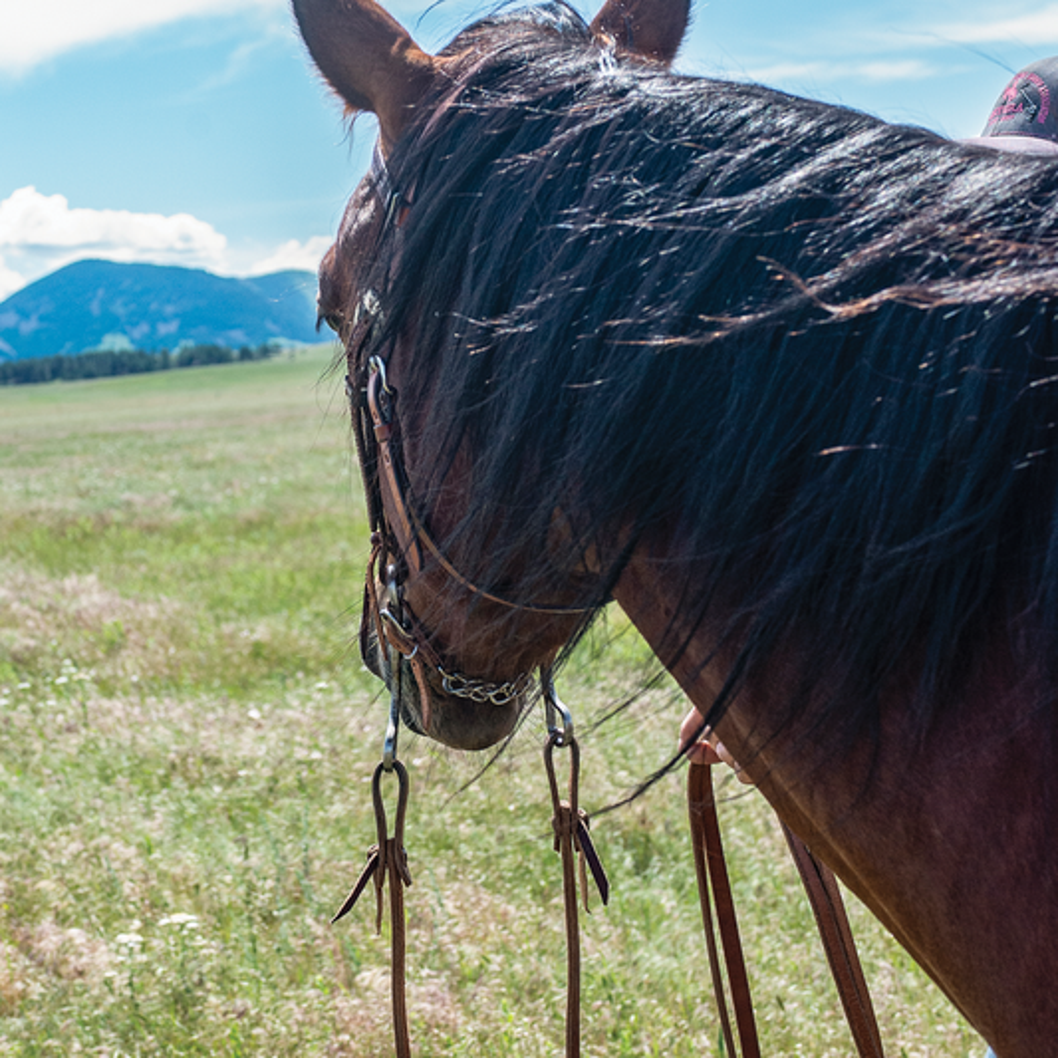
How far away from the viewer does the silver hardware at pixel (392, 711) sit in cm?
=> 132.7 cm.
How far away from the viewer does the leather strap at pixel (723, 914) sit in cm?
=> 142.1 cm.
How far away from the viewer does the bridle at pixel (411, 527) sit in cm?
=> 118.4 cm.
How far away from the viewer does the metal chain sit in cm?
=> 127.3 cm.
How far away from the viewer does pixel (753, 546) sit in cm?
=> 97.1 cm.
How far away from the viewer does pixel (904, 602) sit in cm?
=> 93.4 cm.
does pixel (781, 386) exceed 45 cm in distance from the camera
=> Yes.
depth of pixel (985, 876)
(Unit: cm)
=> 93.8 cm.
